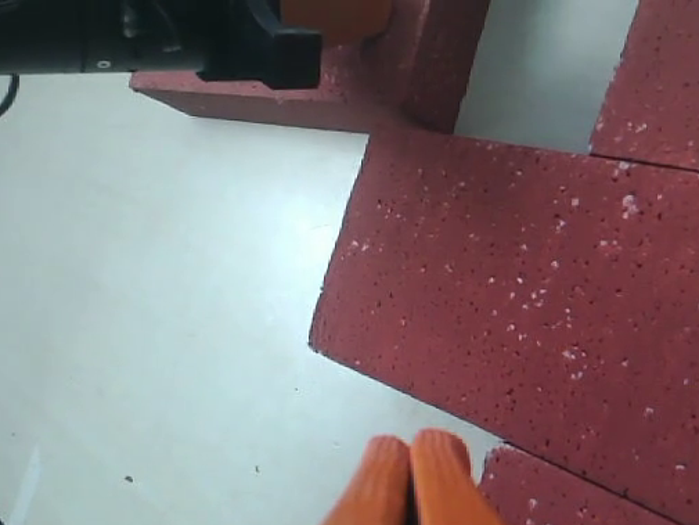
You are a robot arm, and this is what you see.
Query: If the gripper moves 20 centimetres in the direction it points, is it still short of the speckled brick located at (649, 326), or not?
(A) No (B) Yes
Result: (A)
Query: From the jaws, how far left or right is the speckled brick located at (649, 326)?
(A) 9 centimetres to the left (B) 9 centimetres to the right
Result: (B)
